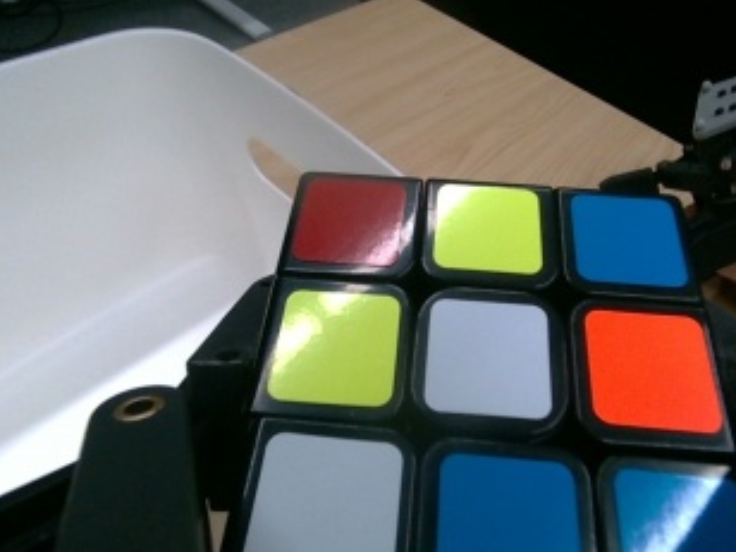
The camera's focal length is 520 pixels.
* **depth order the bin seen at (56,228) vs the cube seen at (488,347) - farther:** bin
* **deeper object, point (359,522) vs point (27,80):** point (27,80)
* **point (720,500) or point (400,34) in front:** point (720,500)
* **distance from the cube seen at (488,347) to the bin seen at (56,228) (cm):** 26.5
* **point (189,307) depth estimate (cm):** 32.2
